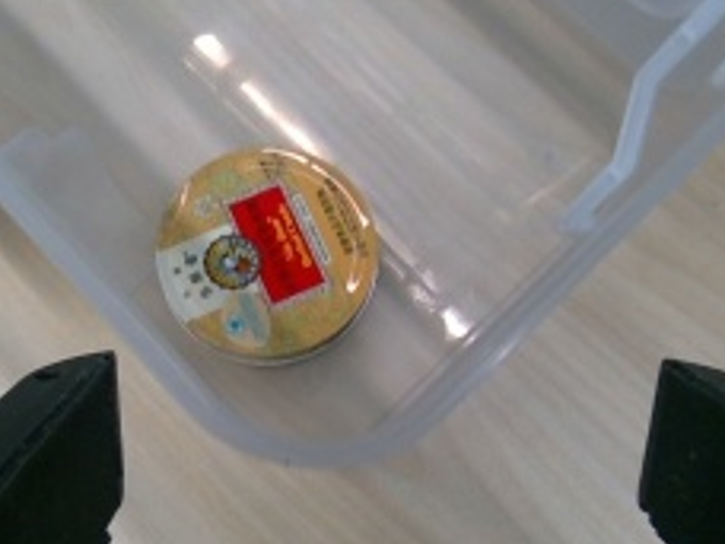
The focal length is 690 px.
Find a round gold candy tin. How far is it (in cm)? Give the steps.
Position in the image: (271, 243)
Edge pixels: (157, 256), (376, 256)
Size in pixels = 376 − 157 = 219 px
Actual size ≈ 6.7 cm
Distance = focal length × actual size ÷ size in pixels = 690 × 6.7 ÷ 219 = 21.1 cm
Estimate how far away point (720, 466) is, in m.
0.08
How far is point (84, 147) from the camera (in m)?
0.25
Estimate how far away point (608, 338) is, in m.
0.25
